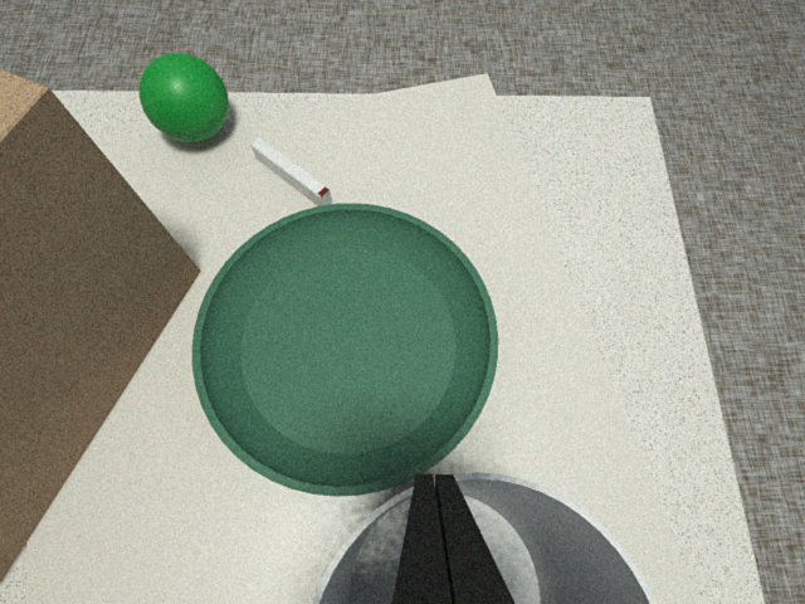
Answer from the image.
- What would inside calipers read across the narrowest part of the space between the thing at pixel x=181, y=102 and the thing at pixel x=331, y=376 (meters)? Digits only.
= 0.08
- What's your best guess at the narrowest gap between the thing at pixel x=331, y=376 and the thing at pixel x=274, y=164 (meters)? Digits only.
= 0.01
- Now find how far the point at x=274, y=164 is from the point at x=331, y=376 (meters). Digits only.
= 0.15
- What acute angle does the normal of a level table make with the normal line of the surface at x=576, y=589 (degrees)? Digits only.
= 90
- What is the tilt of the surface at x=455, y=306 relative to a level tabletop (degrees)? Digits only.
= 35
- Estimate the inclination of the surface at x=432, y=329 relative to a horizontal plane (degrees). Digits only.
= 0
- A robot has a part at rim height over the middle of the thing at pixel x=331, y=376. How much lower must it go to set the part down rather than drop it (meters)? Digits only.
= 0.02
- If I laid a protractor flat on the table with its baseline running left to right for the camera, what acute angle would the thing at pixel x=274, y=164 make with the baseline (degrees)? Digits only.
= 40
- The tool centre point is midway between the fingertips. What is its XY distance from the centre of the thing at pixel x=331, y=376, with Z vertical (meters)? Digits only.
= 0.10
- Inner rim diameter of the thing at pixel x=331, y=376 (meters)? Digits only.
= 0.16
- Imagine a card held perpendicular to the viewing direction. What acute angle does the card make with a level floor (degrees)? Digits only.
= 22
